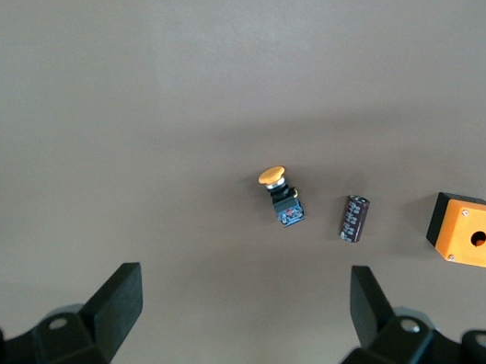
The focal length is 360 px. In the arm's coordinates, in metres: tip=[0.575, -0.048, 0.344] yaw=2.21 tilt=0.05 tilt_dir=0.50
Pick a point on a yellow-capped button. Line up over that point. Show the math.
Yellow-capped button: pixel (281, 195)
Going straight down, the gripper lands at: (264, 146)
Gap right in the image ≈ 0.022 m
Gap up in the image ≈ -0.065 m
Image right, in the arm's axes = (cos(yaw), sin(yaw)) = (cos(2.21), sin(2.21)) = (-0.597, 0.803)
Image up, in the arm's axes = (-sin(yaw), cos(yaw)) = (-0.803, -0.597)
Move = gap right × image right + gap up × image up = 0.022 × (-0.597, 0.803) + (-0.065) × (-0.803, -0.597) = (0.039, 0.056) m
Target = tip + move = (0.575, -0.048) + (0.039, 0.056) = (0.614, 0.008) m
Distance to move = √(0.039² + 0.056²) = 0.068 m
Lined up before the move (within 0.02 m)? 0.068 ≥ 0.02, so no
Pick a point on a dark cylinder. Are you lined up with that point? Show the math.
Dark cylinder: pixel (355, 218)
Going straight down, the gripper lands at: (264, 146)
Gap right in the image ≈ 0.126 m
Gap up in the image ≈ -0.101 m
Image right, in the arm's axes = (cos(yaw), sin(yaw)) = (cos(2.21), sin(2.21)) = (-0.597, 0.803)
Image up, in the arm's axes = (-sin(yaw), cos(yaw)) = (-0.803, -0.597)
Move = gap right × image right + gap up × image up = 0.126 × (-0.597, 0.803) + (-0.101) × (-0.803, -0.597) = (0.006, 0.161) m
Target = tip + move = (0.575, -0.048) + (0.006, 0.161) = (0.581, 0.113) m
Distance to move = √(0.006² + 0.161²) = 0.161 m
Lined up (within 0.02 m)? 0.161 ≥ 0.02, so no
